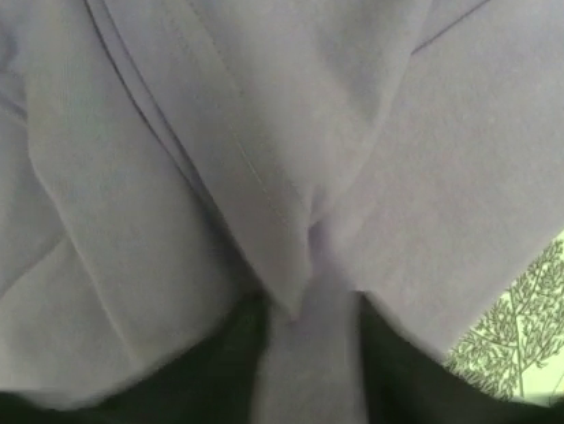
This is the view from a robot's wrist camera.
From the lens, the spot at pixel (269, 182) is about 145 mm away.
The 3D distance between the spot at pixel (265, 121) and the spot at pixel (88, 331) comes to 73 mm.
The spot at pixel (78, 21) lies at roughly 134 mm from the camera.
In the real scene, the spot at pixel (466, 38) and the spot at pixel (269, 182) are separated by 74 mm, point to point.
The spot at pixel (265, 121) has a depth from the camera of 144 mm.
